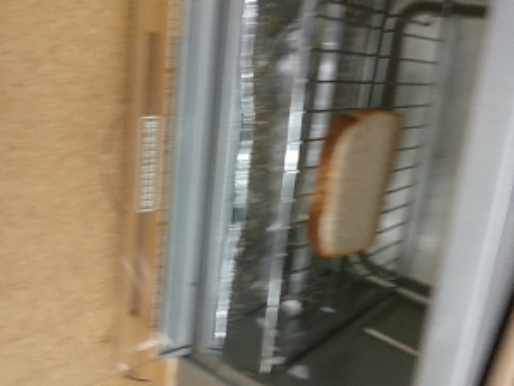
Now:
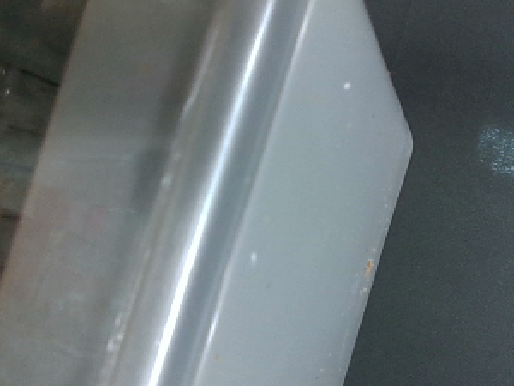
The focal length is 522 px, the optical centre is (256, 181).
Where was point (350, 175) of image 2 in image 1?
out of view
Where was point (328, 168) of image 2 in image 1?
out of view
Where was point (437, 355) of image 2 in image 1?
out of view
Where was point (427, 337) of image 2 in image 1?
out of view
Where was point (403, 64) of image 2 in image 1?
out of view
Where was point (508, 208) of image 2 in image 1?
out of view
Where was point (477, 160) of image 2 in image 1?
out of view
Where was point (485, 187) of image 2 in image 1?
out of view
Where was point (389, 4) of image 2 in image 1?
out of view
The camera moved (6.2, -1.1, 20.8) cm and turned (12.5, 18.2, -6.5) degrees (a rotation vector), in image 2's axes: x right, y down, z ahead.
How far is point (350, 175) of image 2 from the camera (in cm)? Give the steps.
Same point in image 1: out of view, so can't triangulate
Depth ≈ 11.3 cm
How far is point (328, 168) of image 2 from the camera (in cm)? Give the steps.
Same point in image 1: out of view, so can't triangulate
Depth ≈ 10.0 cm
